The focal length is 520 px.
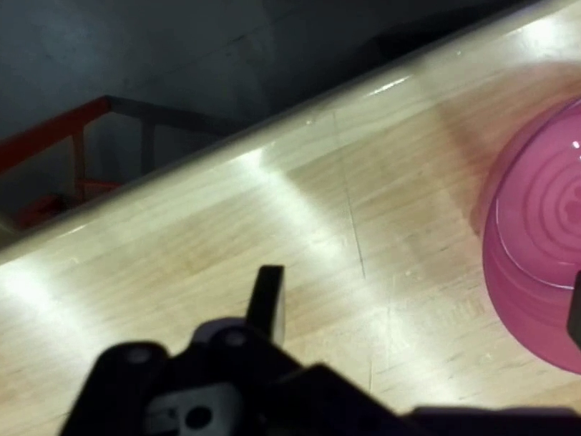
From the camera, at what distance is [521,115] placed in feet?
0.705

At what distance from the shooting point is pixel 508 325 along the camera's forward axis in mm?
200

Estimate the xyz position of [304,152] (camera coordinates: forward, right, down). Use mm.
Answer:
(226, 6, -28)

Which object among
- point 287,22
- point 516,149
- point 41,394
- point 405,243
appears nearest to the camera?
point 516,149

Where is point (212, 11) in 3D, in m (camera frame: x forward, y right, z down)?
(0.943, -0.135, -0.362)

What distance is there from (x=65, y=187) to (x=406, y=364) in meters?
0.984

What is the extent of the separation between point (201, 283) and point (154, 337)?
3.8cm

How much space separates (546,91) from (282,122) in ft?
0.364

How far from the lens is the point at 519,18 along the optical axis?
0.673 feet

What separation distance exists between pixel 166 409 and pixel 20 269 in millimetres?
177

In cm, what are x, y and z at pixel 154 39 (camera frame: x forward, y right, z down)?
(97.7, -24.1, -32.2)

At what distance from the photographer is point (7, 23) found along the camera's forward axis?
1008mm

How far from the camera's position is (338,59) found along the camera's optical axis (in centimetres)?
93.5

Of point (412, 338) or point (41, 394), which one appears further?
point (41, 394)

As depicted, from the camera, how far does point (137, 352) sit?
10.6 cm

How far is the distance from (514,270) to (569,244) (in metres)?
0.028

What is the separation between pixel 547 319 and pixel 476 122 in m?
0.091

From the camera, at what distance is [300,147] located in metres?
0.225

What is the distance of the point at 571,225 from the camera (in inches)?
8.96

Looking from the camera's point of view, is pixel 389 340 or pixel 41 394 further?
pixel 41 394

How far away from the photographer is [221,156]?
230mm

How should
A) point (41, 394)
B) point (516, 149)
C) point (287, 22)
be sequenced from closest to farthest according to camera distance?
point (516, 149) → point (41, 394) → point (287, 22)

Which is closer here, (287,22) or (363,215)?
(363,215)
